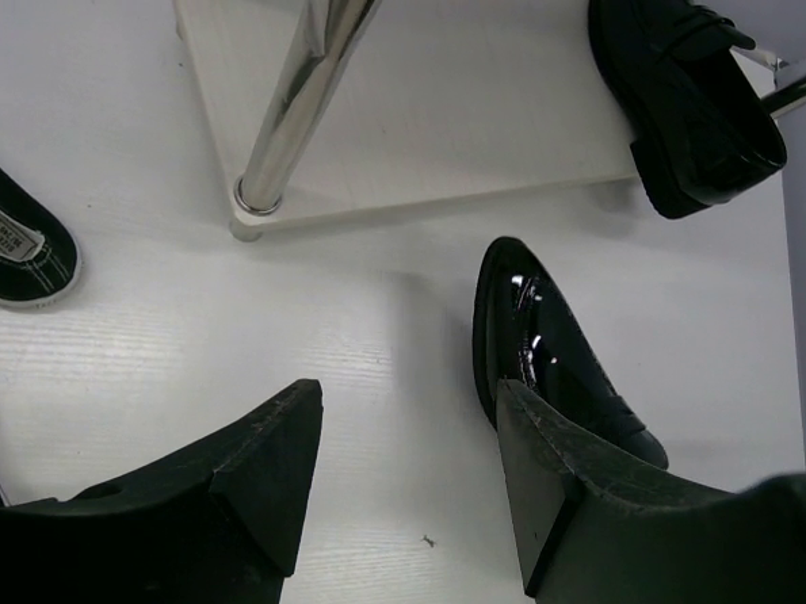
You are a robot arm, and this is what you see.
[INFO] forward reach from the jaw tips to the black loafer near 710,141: 32.6 cm
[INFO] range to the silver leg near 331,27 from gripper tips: 13.6 cm
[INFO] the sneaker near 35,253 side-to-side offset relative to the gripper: 20.5 cm to the left
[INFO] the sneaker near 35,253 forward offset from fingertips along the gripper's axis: 12.9 cm
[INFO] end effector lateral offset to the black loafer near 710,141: 24.7 cm to the right
